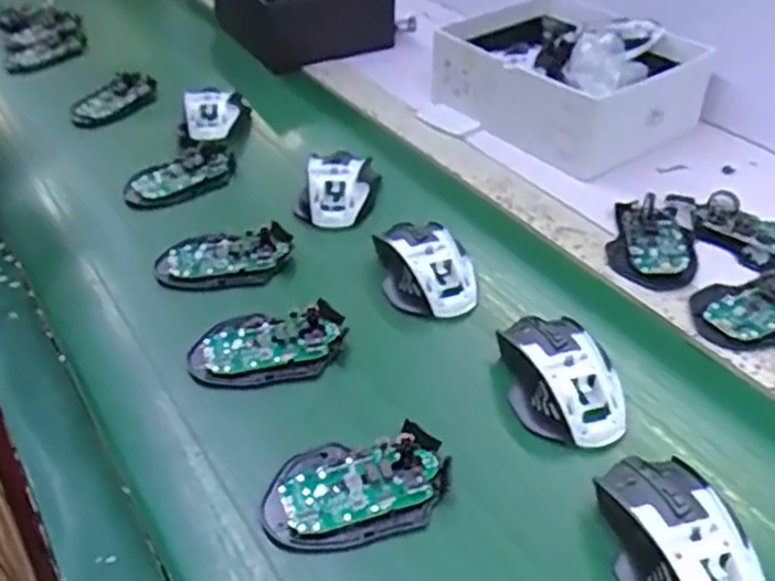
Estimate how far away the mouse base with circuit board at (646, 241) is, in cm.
65.9
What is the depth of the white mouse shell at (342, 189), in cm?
72.3
